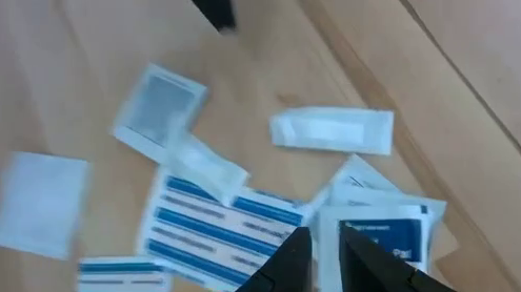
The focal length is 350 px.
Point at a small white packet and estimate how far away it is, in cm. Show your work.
Location: (320, 127)
Edges: (269, 123), (392, 133)
Span in the image = sqrt((392 - 269)^2 + (133 - 123)^2) = 123 px
Actual span ≈ 6.3 cm
Depth = focal length * actual span / span in the image = 350 * 6.3 / 123 = 17.9 cm
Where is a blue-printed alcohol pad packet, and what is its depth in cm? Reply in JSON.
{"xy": [124, 284], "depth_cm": 18.7}
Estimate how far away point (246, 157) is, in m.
0.182
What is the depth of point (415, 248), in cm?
15.2
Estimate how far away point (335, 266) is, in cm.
15.9
